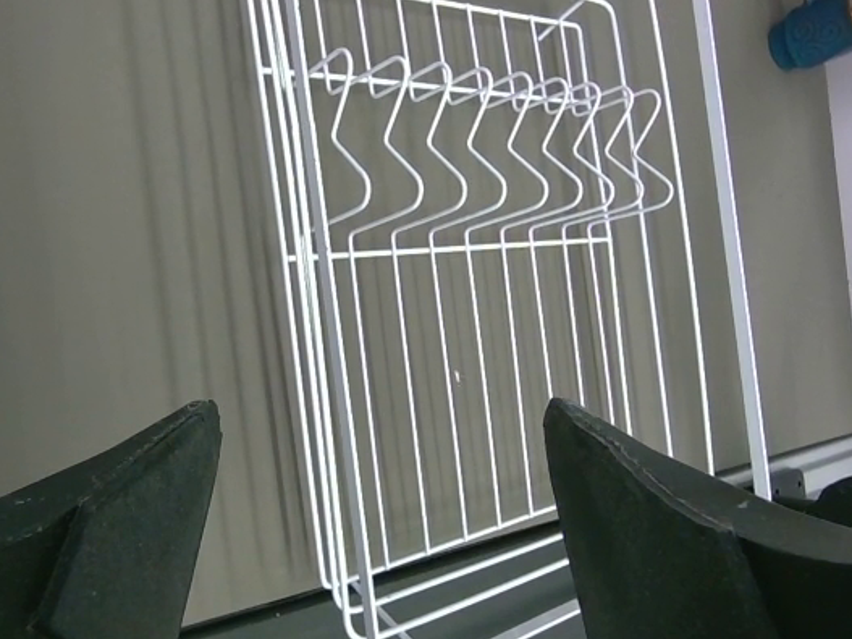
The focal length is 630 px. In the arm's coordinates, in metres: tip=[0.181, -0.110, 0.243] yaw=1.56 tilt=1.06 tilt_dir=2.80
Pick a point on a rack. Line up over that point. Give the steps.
Rack: at (474, 159)
Going straight down, the gripper lands at: (181, 406)
Error right in the picture ≈ 0.202 m
Error up in the picture ≈ 0.177 m
Picture right, in the arm's axes = (cos(yaw), sin(yaw)) = (cos(1.56), sin(1.56)) = (0.011, 1.000)
Picture up, in the arm's axes = (-sin(yaw), cos(yaw)) = (-1.000, 0.011)
Move = error right × picture right + error up × picture up = 0.202 × (0.011, 1.000) + 0.177 × (-1.000, 0.011) = (-0.175, 0.204) m
New position = tip + move = (0.181, -0.110) + (-0.175, 0.204) = (0.006, 0.094) m
Length of the move = √((-0.175)² + 0.204²) = 0.269 m
Lined up already (within 0.02 m)? 0.269 ≥ 0.02, so no
